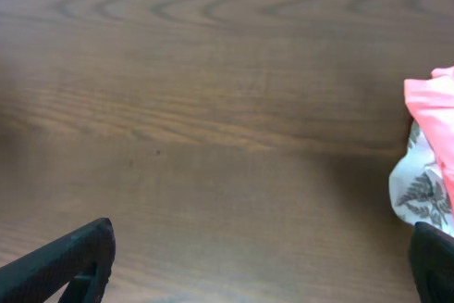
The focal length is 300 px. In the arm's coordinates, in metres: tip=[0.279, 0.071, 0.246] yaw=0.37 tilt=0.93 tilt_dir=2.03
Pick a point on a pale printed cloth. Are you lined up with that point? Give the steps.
Pale printed cloth: pixel (421, 201)
Where the gripper would land if it went straight down: (289, 280)
Gap right in the image ≈ 0.146 m
Gap up in the image ≈ 0.077 m
Image right, in the arm's axes = (cos(yaw), sin(yaw)) = (cos(0.37), sin(0.37)) = (0.932, 0.362)
Image up, in the arm's axes = (-sin(yaw), cos(yaw)) = (-0.362, 0.932)
Move = gap right × image right + gap up × image up = 0.146 × (0.932, 0.362) + 0.077 × (-0.362, 0.932) = (0.108, 0.125) m
New position = tip + move = (0.279, 0.071) + (0.108, 0.125) = (0.387, 0.196) m
Length of the move = √(0.108² + 0.125²) = 0.165 m
Lined up (within 0.02 m)? 0.165 ≥ 0.02, so no
